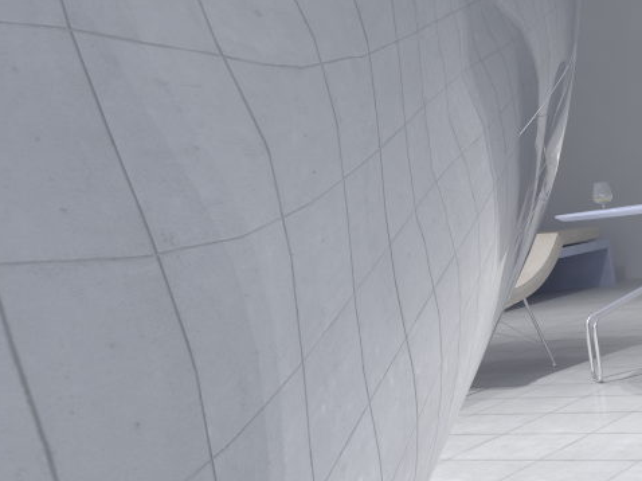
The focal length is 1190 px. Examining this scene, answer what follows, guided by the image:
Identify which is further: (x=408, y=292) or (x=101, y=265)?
(x=408, y=292)

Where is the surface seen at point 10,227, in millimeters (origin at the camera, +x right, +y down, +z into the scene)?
(-54, -2, 218)

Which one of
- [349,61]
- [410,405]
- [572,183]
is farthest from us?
[572,183]

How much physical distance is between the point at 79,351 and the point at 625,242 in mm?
7948

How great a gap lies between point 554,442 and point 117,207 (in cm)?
273

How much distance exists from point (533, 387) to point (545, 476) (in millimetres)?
1256

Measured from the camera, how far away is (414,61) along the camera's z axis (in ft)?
0.96

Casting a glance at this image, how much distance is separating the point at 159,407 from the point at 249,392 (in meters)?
0.03

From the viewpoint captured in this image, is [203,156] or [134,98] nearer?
[134,98]

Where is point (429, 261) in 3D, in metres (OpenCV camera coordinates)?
(0.03, 0.01, 0.36)

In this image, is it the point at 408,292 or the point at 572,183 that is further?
the point at 572,183

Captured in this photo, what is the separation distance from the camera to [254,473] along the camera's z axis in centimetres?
32

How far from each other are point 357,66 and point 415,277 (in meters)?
0.10

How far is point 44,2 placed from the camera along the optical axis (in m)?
0.20

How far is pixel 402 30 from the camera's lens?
28 centimetres

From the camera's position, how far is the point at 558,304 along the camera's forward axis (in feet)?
21.9

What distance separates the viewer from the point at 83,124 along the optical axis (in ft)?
0.72

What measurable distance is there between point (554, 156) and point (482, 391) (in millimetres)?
3434

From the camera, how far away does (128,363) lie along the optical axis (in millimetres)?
257

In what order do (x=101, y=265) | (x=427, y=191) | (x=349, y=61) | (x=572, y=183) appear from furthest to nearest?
(x=572, y=183) → (x=427, y=191) → (x=349, y=61) → (x=101, y=265)

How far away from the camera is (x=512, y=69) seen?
1.15 feet

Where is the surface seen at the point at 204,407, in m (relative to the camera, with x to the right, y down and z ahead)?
(-0.03, 0.04, 0.28)

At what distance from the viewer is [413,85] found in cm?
30
